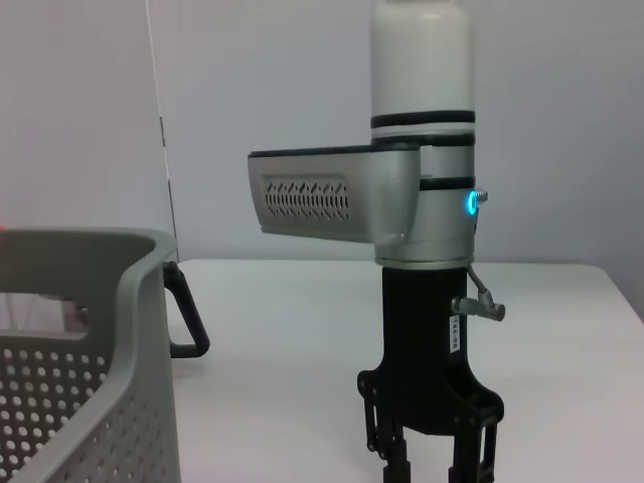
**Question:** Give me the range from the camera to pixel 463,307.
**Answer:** Roughly 12.8 inches.

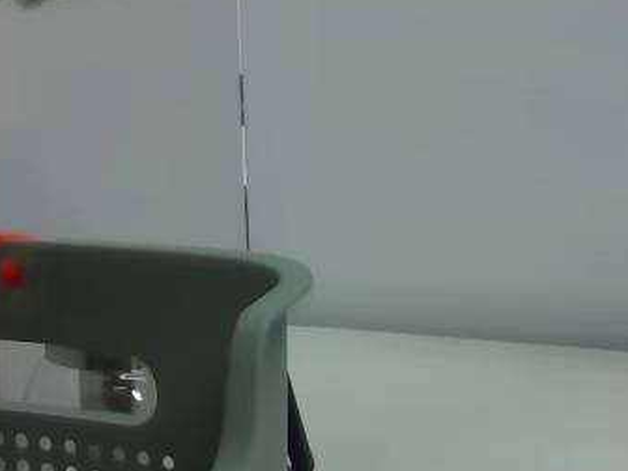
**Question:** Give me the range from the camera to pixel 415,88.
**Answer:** Roughly 35.6 inches.

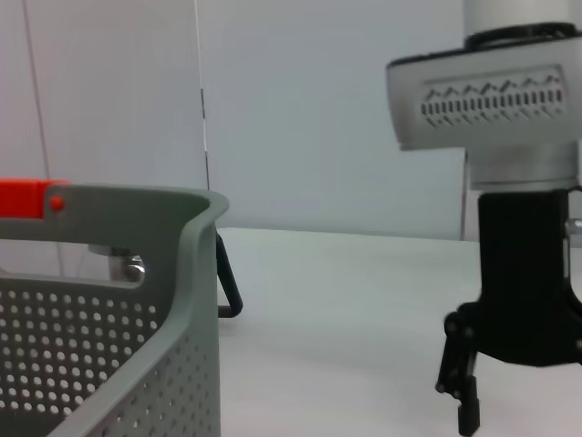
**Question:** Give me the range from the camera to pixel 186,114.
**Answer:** Roughly 35.1 inches.

